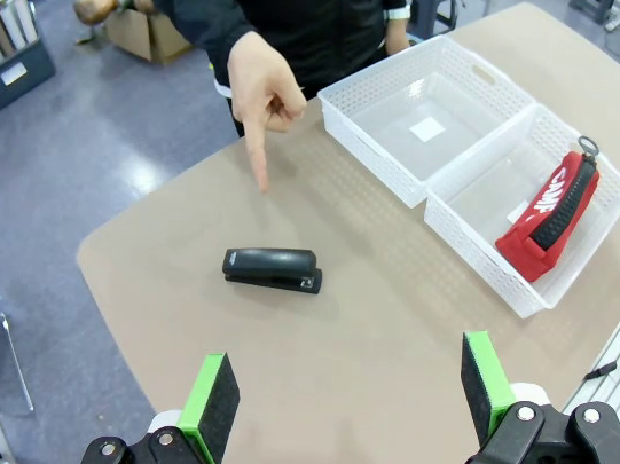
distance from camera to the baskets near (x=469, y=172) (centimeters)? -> 55.6 centimeters
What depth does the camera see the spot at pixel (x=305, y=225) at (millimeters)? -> 560 millimeters
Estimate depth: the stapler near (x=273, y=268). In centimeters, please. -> 47.2 centimeters
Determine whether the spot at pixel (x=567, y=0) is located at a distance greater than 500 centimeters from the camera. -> no
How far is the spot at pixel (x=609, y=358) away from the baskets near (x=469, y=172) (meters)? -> 0.427 meters
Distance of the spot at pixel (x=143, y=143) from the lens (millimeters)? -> 1890 millimeters
